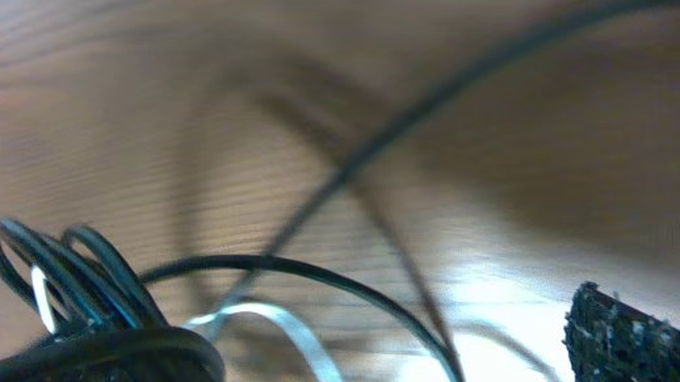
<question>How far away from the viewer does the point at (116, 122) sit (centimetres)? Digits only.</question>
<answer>22.9</answer>
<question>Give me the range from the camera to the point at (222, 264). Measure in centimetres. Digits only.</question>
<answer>19.8</answer>
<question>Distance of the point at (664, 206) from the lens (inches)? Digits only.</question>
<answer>4.9</answer>
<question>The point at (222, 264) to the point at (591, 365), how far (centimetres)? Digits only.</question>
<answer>15.4</answer>
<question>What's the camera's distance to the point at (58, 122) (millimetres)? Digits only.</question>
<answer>252</answer>
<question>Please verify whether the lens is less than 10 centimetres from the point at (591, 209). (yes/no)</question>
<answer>no</answer>
